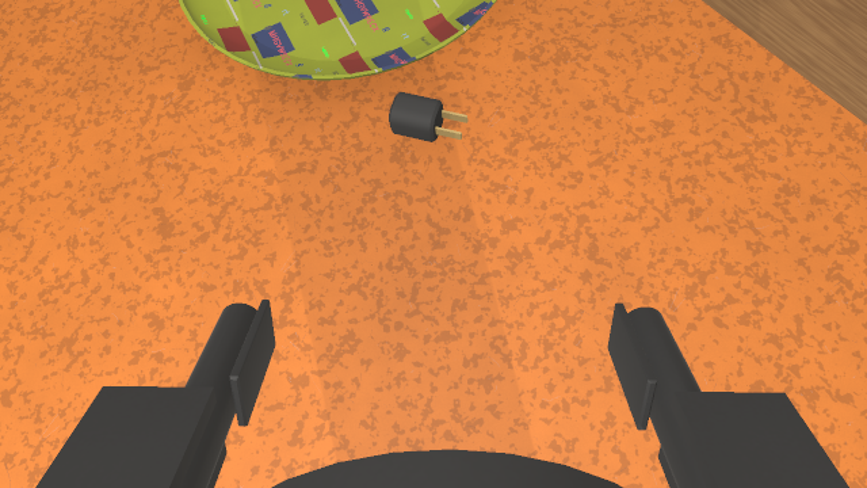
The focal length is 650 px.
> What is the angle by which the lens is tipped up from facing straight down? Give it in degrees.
25
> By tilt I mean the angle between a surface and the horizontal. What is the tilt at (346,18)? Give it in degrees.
0
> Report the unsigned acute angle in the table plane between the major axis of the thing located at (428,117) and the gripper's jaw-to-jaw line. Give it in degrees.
17
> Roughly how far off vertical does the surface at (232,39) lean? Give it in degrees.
65
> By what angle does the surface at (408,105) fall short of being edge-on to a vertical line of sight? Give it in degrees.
89
